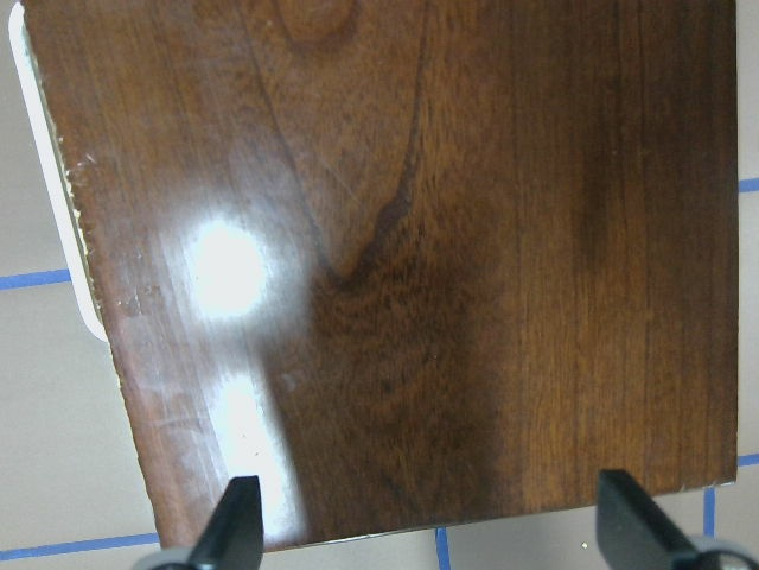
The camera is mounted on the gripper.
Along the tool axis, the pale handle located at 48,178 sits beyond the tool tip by 26.5 cm.
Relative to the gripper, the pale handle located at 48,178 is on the left.
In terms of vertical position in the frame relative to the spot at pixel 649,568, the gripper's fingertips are further up.
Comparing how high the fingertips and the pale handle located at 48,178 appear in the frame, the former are lower.
